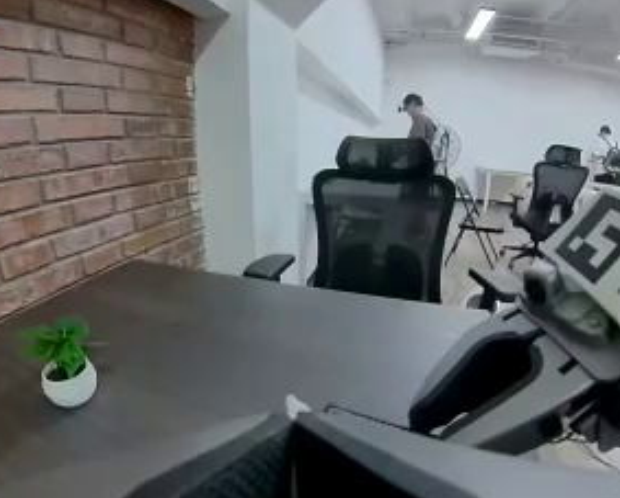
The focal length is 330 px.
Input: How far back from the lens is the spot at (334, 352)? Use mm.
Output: The spot at (334, 352) sits about 453 mm away.
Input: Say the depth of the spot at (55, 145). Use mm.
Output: Looks like 540 mm.
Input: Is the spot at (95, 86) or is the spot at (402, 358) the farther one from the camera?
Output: The farther one is the spot at (95, 86).
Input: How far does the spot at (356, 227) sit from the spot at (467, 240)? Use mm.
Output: 3153 mm
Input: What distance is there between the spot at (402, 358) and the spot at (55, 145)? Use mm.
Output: Close to 737 mm.
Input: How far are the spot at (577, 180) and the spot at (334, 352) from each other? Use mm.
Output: It comes to 2897 mm.
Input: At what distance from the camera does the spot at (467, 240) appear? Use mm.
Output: I'd say 3843 mm.
